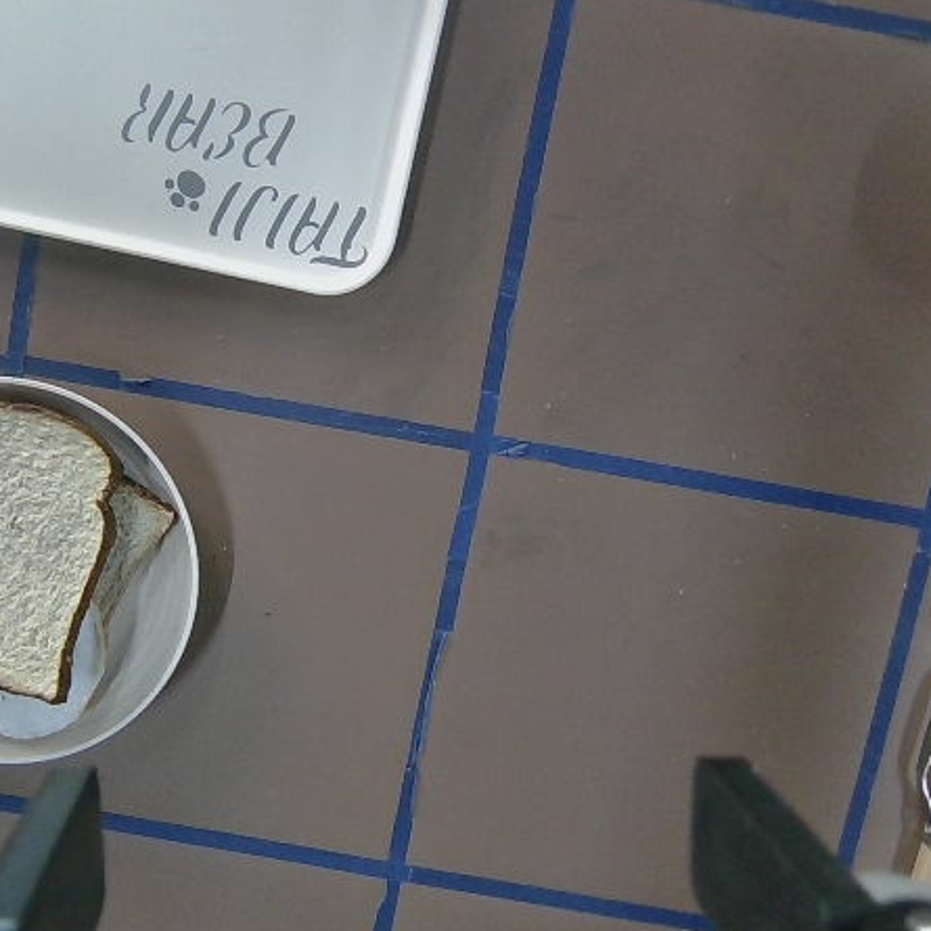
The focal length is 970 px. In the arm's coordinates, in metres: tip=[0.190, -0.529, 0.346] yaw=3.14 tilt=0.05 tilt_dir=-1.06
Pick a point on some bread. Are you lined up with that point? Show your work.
Bread: at (1, 547)
Where the gripper would land: (361, 512)
Offset right in the picture ≈ -0.179 m
Offset up in the picture ≈ -0.010 m
Picture right, in the arm's axes = (cos(yaw), sin(yaw)) = (cos(3.14), sin(3.14)) = (-1.000, 0.002)
Picture up, in the arm's axes = (-sin(yaw), cos(yaw)) = (-0.002, -1.000)
Move = offset right × picture right + offset up × picture up = -0.179 × (-1.000, 0.002) + (-0.010) × (-0.002, -1.000) = (0.179, 0.010) m
Target = tip + move = (0.190, -0.529) + (0.179, 0.010) = (0.369, -0.519) m
Distance to move = √(0.179² + 0.010²) = 0.179 m
Lined up (within 0.02 m)? 0.179 ≥ 0.02, so no
